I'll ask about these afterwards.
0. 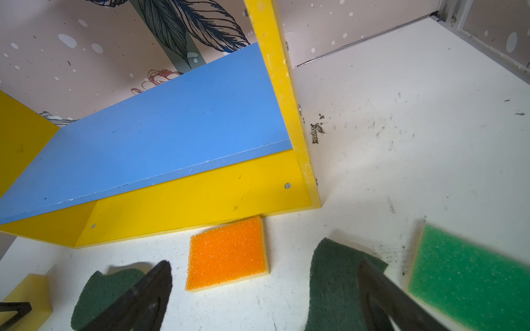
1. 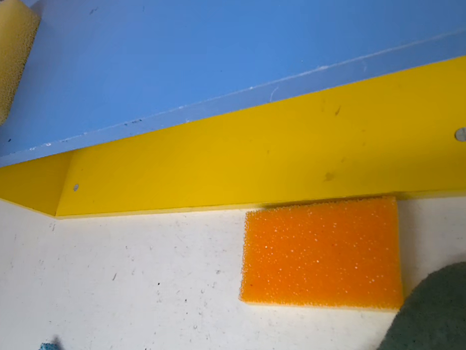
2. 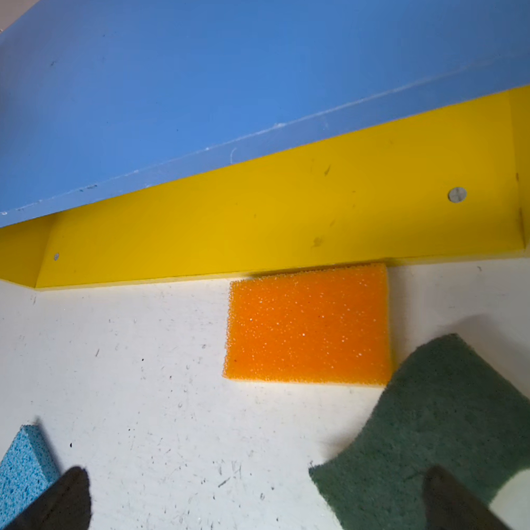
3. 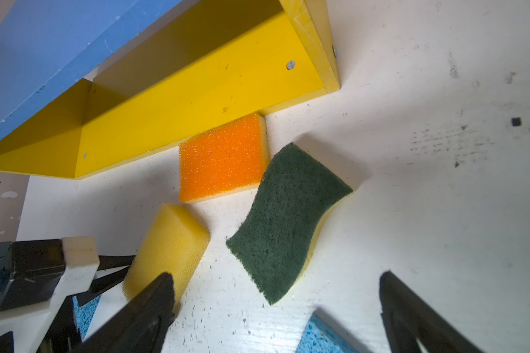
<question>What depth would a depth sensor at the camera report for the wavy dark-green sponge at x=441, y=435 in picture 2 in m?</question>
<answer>0.177 m.</answer>
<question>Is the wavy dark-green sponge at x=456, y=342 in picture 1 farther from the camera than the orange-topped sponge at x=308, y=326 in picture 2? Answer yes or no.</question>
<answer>No.</answer>
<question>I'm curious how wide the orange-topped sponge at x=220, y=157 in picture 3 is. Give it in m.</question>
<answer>0.073 m.</answer>
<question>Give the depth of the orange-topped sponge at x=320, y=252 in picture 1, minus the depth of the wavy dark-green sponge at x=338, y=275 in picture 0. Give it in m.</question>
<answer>0.045 m.</answer>
